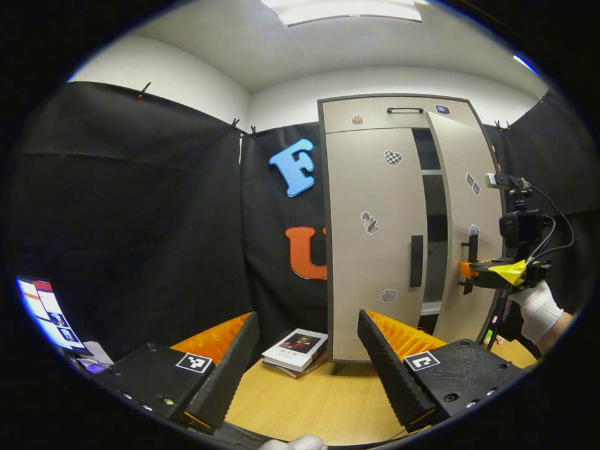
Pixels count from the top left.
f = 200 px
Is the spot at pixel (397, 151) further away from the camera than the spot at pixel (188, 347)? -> Yep
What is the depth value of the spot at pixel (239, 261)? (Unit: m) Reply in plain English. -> From the viewpoint of this photo, the spot at pixel (239, 261) is 0.958 m away.
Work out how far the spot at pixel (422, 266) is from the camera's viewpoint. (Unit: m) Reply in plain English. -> From where the picture was taken, the spot at pixel (422, 266) is about 0.403 m away.
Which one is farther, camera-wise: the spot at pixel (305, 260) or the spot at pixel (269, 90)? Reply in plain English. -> Between the spot at pixel (269, 90) and the spot at pixel (305, 260), the one that lies farther from the camera is the spot at pixel (269, 90).
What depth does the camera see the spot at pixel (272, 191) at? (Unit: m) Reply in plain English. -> The spot at pixel (272, 191) lies at roughly 1.031 m from the camera.
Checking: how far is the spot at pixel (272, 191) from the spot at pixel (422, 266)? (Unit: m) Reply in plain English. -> The estimated distance from the spot at pixel (422, 266) to the spot at pixel (272, 191) is 0.825 m.
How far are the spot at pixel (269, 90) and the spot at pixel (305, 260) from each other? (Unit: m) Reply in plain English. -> Straight-line distance, the spot at pixel (269, 90) to the spot at pixel (305, 260): 1.739 m.
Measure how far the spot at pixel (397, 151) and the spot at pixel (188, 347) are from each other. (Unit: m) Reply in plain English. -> The Euclidean distance from the spot at pixel (397, 151) to the spot at pixel (188, 347) measures 0.564 m.
